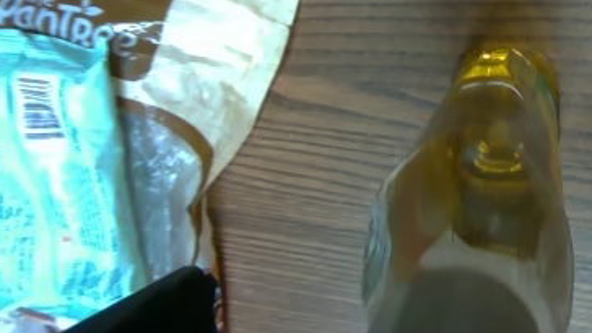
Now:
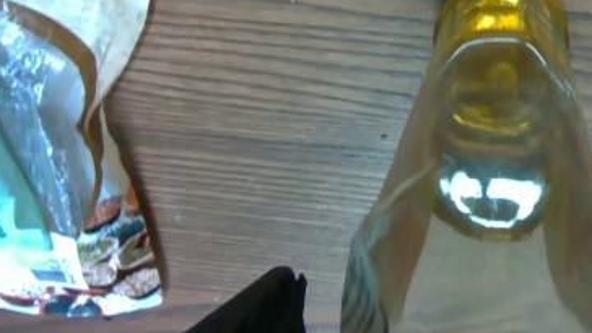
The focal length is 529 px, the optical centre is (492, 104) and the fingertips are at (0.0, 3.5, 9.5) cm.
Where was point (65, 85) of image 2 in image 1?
[190, 175]
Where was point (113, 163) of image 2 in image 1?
[206, 240]
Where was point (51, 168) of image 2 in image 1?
[166, 241]
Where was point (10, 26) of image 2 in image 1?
[163, 130]
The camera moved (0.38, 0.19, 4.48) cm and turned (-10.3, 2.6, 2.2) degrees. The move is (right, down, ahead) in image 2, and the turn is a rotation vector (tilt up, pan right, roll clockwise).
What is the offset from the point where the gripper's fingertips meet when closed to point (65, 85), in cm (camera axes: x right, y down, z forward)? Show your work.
In image 1: (190, 175)
Lens distortion: small
Corrected for the turn = (190, 175) rotated by (10.3, -2.6, -2.2) degrees = (162, 92)
Parallax in x = 162 − 65 = 97 px
Pixels from centre = 162 − 492 = -330 px
Depth = (focal length × move right − pixels from centre × move ahead) ÷ parallax = (529 × 0.38 − (-330) × 4.48) ÷ 97 = (201.02 − (-1478.4)) ÷ 97 = 1679.42 ÷ 97 = 17.3 cm
Right of the camera ≈ -14.2 cm
Down from the camera ≈ -0.6 cm
From the fingertips = (right, down, depth) − fingertips = (-14.2, -0.6, 17.3) − (0.0, 3.5, 9.5) = (-14.2, -4.1, 7.8) cm
Is that point where the fingertips would close? no
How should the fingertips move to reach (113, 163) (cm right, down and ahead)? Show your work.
In image 1: (206, 240)
Lens distortion: small
Corrected for the turn = (206, 240) rotated by (10.3, -2.6, -2.2) degrees = (187, 155)
Parallax in x = 187 − 113 = 74 px
Pixels from centre = 187 − 492 = -305 px
Depth = (focal length × move right − pixels from centre × move ahead) ÷ parallax = (529 × 0.38 − (-305) × 4.48) ÷ 74 = (201.02 − (-1366.4)) ÷ 74 = 1567.42 ÷ 74 = 21.2 cm
Right of the camera ≈ -15.4 cm
Down from the camera ≈ 2.4 cm
From the fingertips = (right, down, depth) − fingertips = (-15.4, 2.4, 21.2) − (0.0, 3.5, 9.5) = (-15.4, -1.1, 11.7) cm
Is that point where the fingertips would close? no
